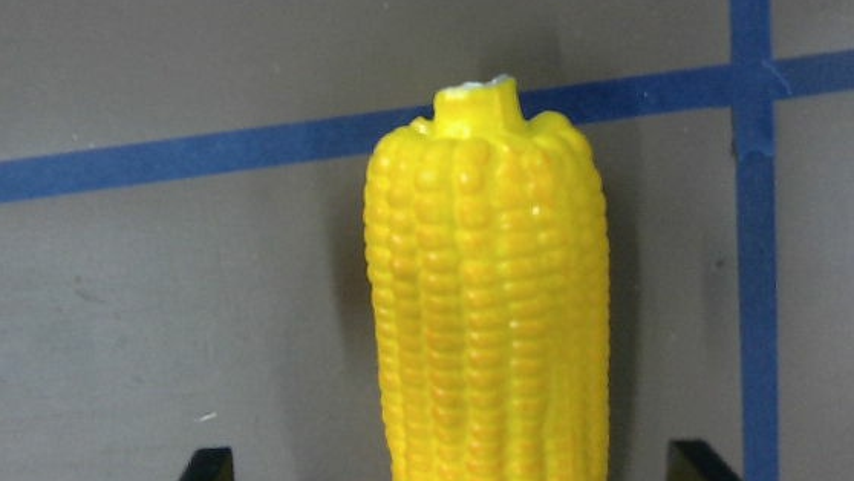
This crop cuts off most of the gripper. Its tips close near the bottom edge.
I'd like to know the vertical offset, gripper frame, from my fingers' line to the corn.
up 4.3 centimetres
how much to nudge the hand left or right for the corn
right 0.7 centimetres
